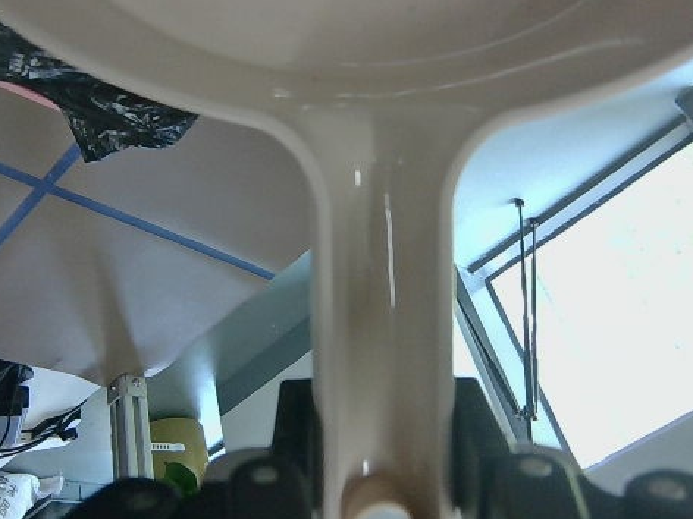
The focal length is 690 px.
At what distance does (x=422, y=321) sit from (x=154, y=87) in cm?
7.9

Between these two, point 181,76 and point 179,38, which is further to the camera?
point 179,38

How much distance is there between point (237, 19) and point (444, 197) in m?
0.091

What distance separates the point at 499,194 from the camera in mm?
1852

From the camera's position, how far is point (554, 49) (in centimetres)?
19.5

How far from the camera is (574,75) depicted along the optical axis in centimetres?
17.2

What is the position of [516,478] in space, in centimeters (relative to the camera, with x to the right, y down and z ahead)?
(2.6, 3.4, 10.9)

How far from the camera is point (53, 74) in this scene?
0.333m

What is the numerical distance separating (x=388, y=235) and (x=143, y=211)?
1.449 ft

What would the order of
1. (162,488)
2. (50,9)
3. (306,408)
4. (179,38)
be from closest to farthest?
(162,488)
(306,408)
(50,9)
(179,38)

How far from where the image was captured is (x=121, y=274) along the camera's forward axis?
61.2cm

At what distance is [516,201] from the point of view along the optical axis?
74.51 inches

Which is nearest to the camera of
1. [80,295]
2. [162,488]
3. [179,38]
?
[162,488]

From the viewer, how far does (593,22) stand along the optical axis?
19.6 centimetres

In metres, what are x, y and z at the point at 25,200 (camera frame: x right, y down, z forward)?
(-0.244, -0.045, 0.517)

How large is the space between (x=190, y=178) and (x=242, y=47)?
1.162 ft

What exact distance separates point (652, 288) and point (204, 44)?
1.890 m

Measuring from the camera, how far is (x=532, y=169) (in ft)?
5.918

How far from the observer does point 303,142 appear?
15.3cm

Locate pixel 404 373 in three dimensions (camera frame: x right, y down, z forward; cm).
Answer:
(1.3, 2.5, 15.1)

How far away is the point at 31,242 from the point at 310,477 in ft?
1.614

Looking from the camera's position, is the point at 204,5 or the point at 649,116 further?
the point at 649,116

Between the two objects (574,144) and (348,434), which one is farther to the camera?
(574,144)
